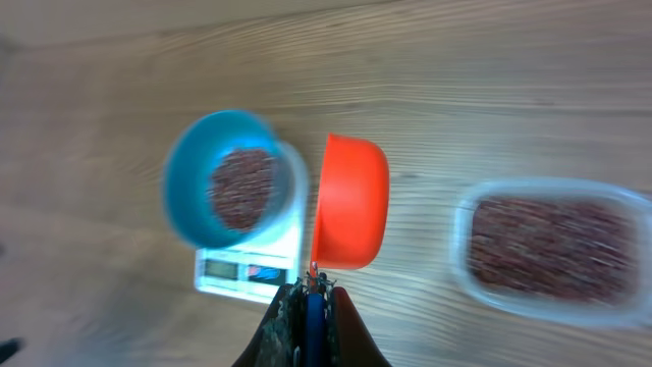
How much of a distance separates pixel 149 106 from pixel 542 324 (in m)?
0.672

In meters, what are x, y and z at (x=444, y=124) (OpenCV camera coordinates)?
(0.150, -0.071, 0.409)

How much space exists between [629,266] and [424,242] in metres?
0.181

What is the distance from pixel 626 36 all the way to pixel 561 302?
0.978 ft

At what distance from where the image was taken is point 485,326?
0.351 m

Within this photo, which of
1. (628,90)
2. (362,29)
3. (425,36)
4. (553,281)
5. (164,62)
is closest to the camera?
(553,281)

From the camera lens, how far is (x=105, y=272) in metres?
0.559

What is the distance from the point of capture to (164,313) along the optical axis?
50.0 cm

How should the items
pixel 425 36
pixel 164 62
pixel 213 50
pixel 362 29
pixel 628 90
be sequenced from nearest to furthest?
pixel 628 90 < pixel 425 36 < pixel 362 29 < pixel 213 50 < pixel 164 62

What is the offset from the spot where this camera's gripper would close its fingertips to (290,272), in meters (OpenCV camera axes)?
(-0.041, 0.080, 0.325)

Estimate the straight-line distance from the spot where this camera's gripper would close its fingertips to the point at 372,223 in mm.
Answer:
46

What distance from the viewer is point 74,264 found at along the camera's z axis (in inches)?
23.21

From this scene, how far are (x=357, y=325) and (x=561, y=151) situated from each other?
1.281 ft

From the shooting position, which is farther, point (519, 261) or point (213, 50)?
point (213, 50)

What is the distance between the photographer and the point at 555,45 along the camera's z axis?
38.3cm

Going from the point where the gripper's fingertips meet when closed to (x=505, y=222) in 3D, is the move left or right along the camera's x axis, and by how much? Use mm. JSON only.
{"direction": "right", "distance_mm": 182}

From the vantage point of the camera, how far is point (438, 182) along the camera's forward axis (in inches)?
15.66

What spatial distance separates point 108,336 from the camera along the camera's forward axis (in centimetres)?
52.9

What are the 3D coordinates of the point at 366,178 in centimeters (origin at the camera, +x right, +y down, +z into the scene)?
(1.7, -0.1, 13.3)

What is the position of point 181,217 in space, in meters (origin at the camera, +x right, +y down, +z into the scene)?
(-0.178, 0.045, 0.415)

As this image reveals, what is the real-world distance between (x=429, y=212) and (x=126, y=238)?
0.492m

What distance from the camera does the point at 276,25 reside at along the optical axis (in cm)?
53.8

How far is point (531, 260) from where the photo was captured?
0.318 m

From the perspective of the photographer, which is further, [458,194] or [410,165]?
[410,165]

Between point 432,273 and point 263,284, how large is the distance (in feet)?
0.699

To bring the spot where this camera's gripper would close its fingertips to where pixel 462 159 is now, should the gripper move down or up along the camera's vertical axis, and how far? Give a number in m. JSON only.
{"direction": "up", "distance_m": 0.062}

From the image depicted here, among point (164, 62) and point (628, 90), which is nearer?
point (628, 90)
